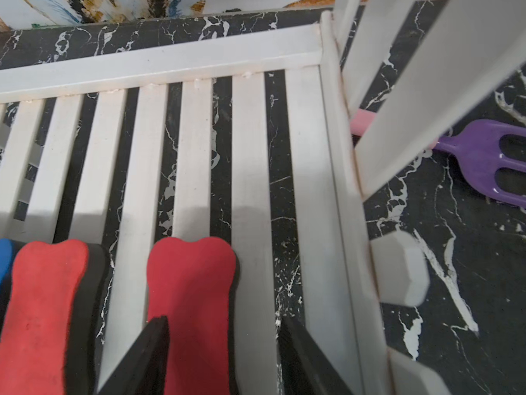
distance, fingertips to the lone red eraser at <191, 288> = 0.9 inches
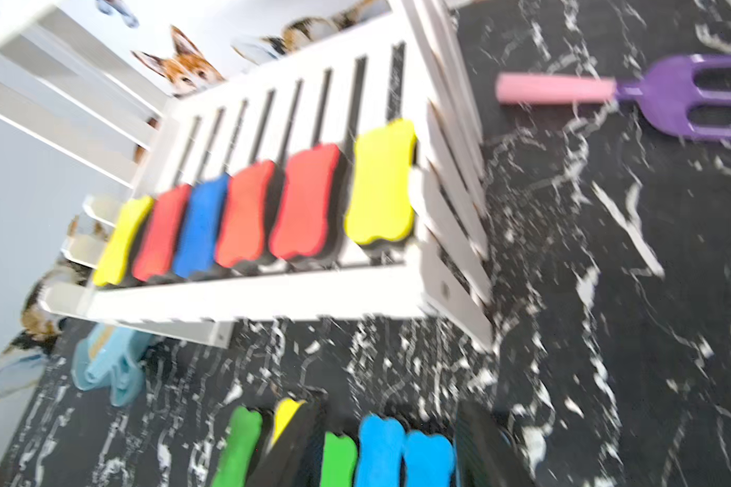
distance, fingertips to the purple-and-pink toy fork at <664, 96> = 12.8 inches
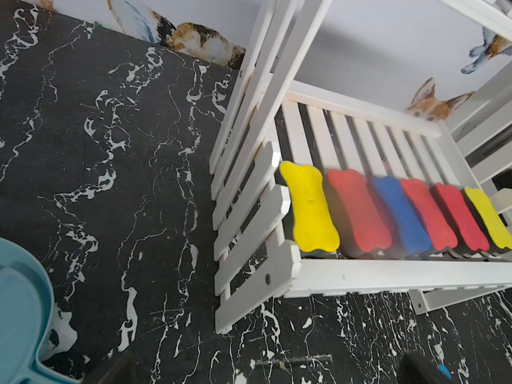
distance, fingertips to the yellow end eraser at <311, 207> = 4.9 inches
